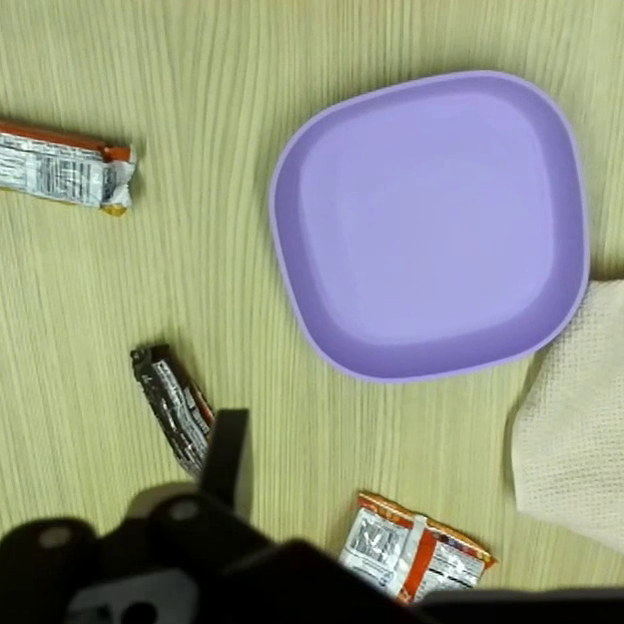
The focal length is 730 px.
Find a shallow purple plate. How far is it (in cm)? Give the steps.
Pixel: (430, 218)
Opposite edges: (278, 259), (583, 196)
Apparent size = sqrt((583 - 278)^2 + (259 - 196)^2) = 311 px
Physical size ≈ 18.6 cm
Distance from the camera = focal length * physical size / apparent size = 730 * 18.6 / 311 = 43.7 cm
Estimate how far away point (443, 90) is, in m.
0.421
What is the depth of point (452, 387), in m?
0.515
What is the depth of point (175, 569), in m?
0.106
